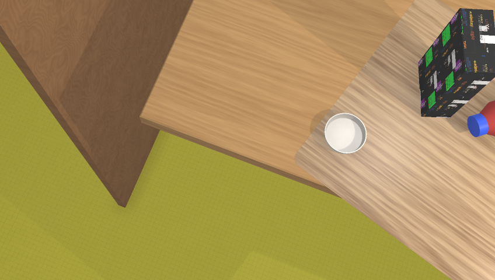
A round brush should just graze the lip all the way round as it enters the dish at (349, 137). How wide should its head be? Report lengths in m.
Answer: 0.055
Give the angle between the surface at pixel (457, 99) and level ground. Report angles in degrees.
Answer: 90
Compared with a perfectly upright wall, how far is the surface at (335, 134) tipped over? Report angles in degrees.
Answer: 90
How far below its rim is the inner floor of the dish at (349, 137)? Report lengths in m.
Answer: 0.011
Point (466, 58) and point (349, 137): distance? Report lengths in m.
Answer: 0.195
